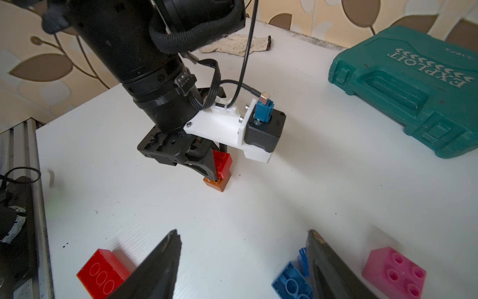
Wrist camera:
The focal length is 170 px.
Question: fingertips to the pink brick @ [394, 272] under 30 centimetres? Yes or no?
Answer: yes

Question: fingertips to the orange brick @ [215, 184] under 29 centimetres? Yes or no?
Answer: yes

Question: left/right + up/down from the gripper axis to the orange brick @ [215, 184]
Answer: left: 4.1 centimetres, then down: 7.3 centimetres

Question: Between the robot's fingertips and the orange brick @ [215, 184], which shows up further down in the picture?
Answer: the robot's fingertips

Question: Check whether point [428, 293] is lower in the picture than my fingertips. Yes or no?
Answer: yes

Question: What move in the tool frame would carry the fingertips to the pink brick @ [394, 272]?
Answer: right: 14.7 centimetres, then down: 8.5 centimetres, then forward: 3.3 centimetres

